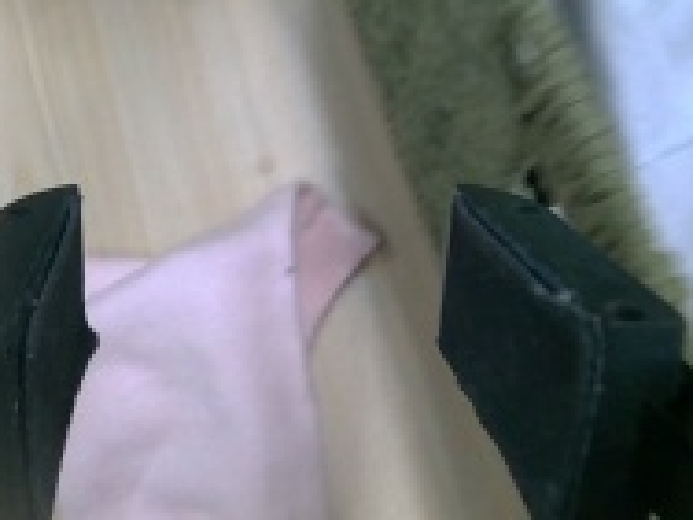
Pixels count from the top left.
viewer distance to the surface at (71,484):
22.5 centimetres
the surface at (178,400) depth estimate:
22.0 centimetres
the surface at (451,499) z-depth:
23.0 centimetres
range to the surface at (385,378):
23.8 centimetres
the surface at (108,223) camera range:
24.9 centimetres
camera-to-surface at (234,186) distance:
25.2 centimetres
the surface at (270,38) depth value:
26.4 centimetres
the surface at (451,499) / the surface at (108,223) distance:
12.9 centimetres
